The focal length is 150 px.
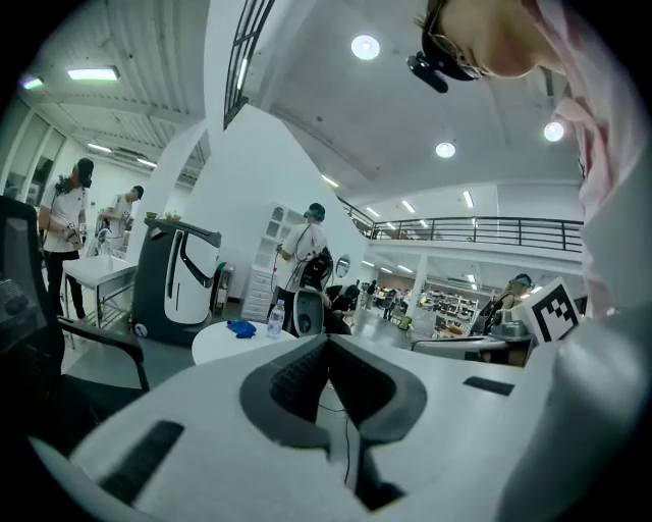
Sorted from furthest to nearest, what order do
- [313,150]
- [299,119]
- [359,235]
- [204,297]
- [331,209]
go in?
[313,150] > [299,119] > [359,235] > [331,209] > [204,297]

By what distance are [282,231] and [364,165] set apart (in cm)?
554.7

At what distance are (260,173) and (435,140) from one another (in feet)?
17.222

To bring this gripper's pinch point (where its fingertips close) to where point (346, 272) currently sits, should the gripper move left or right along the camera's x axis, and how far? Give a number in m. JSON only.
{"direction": "right", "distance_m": 0.504}

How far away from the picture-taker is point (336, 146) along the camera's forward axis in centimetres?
539.5

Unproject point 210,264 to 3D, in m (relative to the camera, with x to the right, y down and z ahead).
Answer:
(-1.012, 0.045, 1.165)

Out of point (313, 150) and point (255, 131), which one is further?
point (313, 150)

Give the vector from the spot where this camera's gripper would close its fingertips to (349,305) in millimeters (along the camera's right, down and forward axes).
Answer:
(363, 654, 2186)

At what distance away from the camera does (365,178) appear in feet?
22.289

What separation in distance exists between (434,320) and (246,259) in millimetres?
3510

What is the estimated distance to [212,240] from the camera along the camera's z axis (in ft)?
3.780

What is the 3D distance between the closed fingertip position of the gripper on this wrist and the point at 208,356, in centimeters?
55.1

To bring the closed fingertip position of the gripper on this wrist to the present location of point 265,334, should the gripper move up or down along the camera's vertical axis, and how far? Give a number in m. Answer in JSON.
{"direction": "down", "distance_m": 0.308}

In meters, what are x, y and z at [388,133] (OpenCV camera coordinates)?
(2.086, -4.208, 4.048)

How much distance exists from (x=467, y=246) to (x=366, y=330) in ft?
11.475

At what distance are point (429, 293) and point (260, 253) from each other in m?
4.802

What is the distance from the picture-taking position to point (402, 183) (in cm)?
588.0

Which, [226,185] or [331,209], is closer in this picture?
[226,185]

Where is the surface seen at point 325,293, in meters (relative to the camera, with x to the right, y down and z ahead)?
(-0.005, 0.519, 2.332)

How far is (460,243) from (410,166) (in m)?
3.655

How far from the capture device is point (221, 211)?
213.8cm

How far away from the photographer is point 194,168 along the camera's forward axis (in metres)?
2.689

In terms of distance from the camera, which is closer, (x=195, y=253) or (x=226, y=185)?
(x=195, y=253)

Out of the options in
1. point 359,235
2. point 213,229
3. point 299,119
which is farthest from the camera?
point 299,119

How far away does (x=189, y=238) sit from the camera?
985 mm

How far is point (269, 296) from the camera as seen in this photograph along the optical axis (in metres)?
2.179

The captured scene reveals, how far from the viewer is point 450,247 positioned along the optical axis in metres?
3.588
